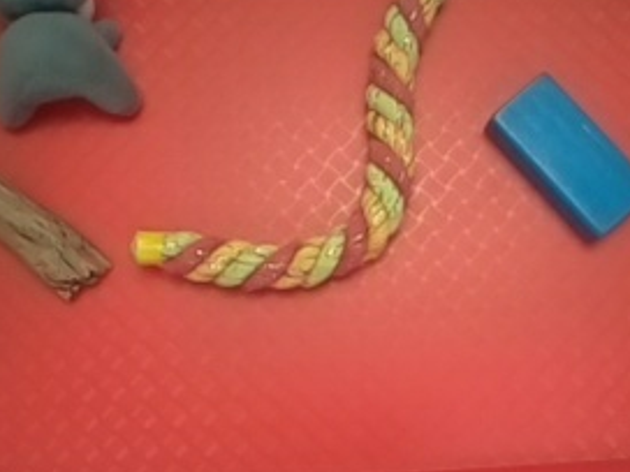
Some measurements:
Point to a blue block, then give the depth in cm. (568, 156), 30.7 centimeters
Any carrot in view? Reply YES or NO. NO
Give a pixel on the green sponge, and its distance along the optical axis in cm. I can't answer that: there isn't a green sponge in the photo.
